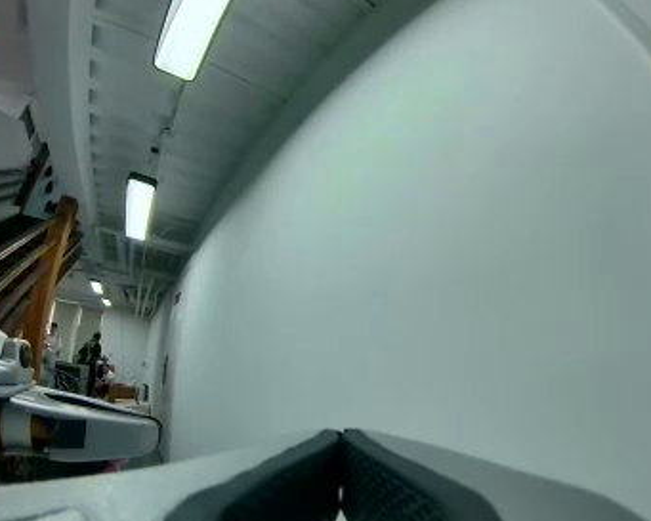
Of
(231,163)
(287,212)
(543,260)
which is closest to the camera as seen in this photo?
(543,260)

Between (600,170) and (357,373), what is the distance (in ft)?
1.761

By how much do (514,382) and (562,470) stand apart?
0.127m

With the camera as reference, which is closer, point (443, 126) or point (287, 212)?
point (443, 126)

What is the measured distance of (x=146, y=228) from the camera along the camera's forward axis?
95.41 inches

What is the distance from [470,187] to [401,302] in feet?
0.781

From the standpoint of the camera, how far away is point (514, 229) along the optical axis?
37.3 cm

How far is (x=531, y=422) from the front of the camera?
0.276 m

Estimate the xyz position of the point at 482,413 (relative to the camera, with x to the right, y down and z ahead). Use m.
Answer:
(0.216, 0.210, 0.333)

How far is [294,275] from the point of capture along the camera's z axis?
0.894 metres

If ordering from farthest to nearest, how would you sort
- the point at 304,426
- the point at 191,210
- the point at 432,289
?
the point at 191,210, the point at 304,426, the point at 432,289

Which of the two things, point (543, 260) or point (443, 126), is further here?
point (443, 126)

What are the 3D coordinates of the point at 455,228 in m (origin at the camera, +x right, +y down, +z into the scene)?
(0.219, -0.058, 0.462)

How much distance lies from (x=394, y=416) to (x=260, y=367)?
1.993 feet

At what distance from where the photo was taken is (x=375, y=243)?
0.624 meters

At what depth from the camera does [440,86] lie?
580 millimetres

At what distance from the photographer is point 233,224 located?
5.654 feet

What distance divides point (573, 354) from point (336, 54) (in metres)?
1.410

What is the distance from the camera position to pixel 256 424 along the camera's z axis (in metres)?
0.868

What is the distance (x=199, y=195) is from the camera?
255.5 centimetres

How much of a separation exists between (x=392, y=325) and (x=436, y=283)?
0.118 m

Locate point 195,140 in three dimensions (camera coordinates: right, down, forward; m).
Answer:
(-0.905, -0.846, 1.886)

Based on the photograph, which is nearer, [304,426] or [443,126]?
[443,126]
